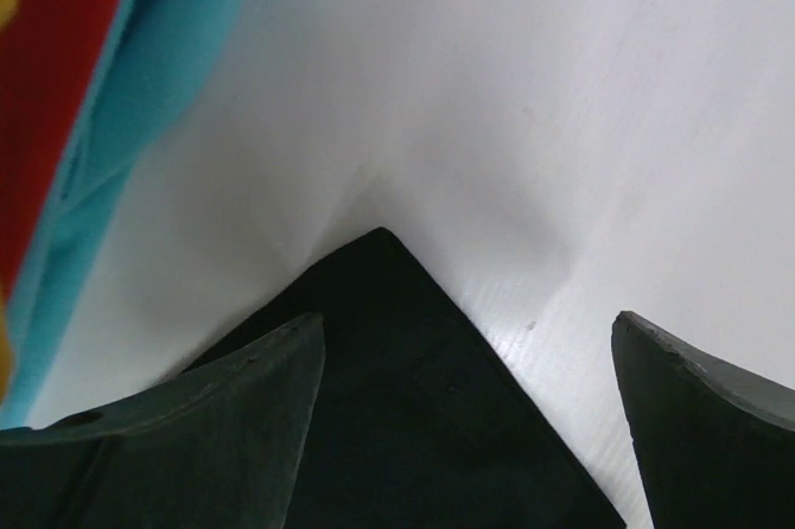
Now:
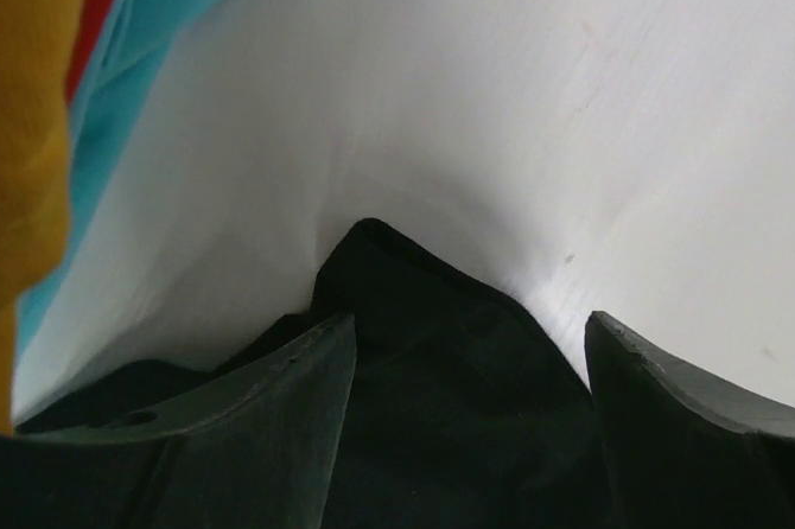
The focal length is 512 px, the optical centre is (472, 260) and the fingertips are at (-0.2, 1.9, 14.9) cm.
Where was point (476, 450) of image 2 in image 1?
[457, 506]
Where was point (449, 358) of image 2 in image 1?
[427, 416]
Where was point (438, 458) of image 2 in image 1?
[419, 514]
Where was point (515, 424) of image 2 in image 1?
[495, 480]
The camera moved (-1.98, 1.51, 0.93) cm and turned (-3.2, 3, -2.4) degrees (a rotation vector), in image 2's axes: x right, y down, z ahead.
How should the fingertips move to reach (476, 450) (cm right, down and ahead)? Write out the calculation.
Match in image 1: (457, 506)
Lens distortion: small
Without the rotation = (457, 506) rotated by (3.2, -3, 2.4) degrees = (421, 471)
Shift in x = 421 - 476 = -55 px
Pixels from centre = 421 - 472 = -51 px
Depth = (focal length * move right - pixels from centre * move ahead) / shift = (512 * (-1.98) - (-51) * 0.93) / (-55) = (-1013.76 - (-47.43)) / (-55) = -966.33 / (-55) = 17.6 cm
Right of the camera = (x - centre x) * depth / focal length = (476 - 472) * 17.6 / 512 = 0.1 cm
Down from the camera = (y - centre y) * depth / focal length = (450 - 260) * 17.6 / 512 = 6.5 cm
Offset = (right, down, depth) - fingertips = (0.1, 6.5, 17.6) - (-0.2, 1.9, 14.9) = (0.3, 4.6, 2.7) cm
Is that point where the fingertips would close? no
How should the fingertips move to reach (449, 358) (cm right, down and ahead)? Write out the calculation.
Match in image 1: (427, 416)
Lens distortion: small
Without the rotation = (427, 416) rotated by (3.2, -3, 2.4) degrees = (395, 384)
Shift in x = 395 - 449 = -54 px
Pixels from centre = 395 - 472 = -77 px
Depth = (focal length * move right - pixels from centre * move ahead) / shift = (512 * (-1.98) - (-77) * 0.93) / (-54) = (-1013.76 - (-71.61)) / (-54) = -942.15 / (-54) = 17.4 cm
Right of the camera = (x - centre x) * depth / focal length = (449 - 472) * 17.4 / 512 = -0.8 cm
Down from the camera = (y - centre y) * depth / focal length = (358 - 260) * 17.4 / 512 = 3.3 cm
Offset = (right, down, depth) - fingertips = (-0.8, 3.3, 17.4) - (-0.2, 1.9, 14.9) = (-0.6, 1.4, 2.5) cm
Is that point where the fingertips would close? no
